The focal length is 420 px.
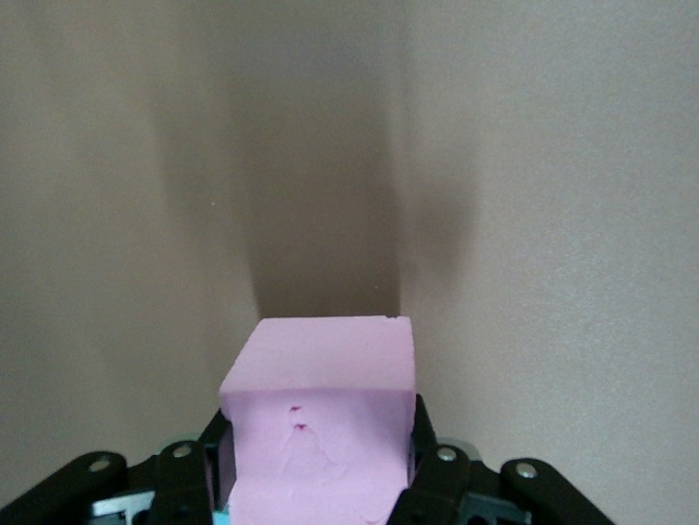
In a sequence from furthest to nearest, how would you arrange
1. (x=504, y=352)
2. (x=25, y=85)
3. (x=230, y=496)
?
(x=25, y=85) → (x=504, y=352) → (x=230, y=496)

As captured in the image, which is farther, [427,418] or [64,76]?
[64,76]

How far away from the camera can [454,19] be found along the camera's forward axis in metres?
0.163

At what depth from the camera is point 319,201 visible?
0.649ft

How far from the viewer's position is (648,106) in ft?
0.510

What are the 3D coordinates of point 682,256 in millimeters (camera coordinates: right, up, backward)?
(130, 4, -166)

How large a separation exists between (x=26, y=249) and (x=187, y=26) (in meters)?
0.168

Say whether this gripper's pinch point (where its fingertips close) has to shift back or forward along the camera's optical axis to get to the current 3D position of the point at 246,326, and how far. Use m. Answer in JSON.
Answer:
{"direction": "forward", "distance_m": 0.064}

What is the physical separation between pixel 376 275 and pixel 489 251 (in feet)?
0.172

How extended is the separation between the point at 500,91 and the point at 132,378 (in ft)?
0.841

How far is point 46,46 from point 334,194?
165 mm

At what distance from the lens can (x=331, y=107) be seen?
184 millimetres

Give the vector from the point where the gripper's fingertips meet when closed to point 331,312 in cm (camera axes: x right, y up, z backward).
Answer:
(0.0, 4.0, -4.8)

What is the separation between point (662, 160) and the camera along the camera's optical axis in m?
0.159

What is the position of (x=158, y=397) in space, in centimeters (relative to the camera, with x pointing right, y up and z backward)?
(-11.9, -8.0, -25.9)

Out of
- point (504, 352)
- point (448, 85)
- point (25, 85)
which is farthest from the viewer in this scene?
point (25, 85)

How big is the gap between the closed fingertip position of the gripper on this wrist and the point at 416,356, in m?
0.062

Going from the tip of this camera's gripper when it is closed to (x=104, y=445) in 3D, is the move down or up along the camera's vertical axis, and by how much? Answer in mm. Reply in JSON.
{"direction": "down", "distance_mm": 58}

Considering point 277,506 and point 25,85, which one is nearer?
point 277,506

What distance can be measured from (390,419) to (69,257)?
0.219 meters

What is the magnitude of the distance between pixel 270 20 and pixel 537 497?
0.642 ft

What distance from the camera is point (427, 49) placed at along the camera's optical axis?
168 millimetres

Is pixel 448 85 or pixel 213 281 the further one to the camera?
pixel 213 281

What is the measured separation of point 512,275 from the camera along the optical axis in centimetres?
18.5

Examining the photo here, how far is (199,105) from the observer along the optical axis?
0.199 meters

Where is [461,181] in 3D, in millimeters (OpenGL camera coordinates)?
(46, 37, -180)

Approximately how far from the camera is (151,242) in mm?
228
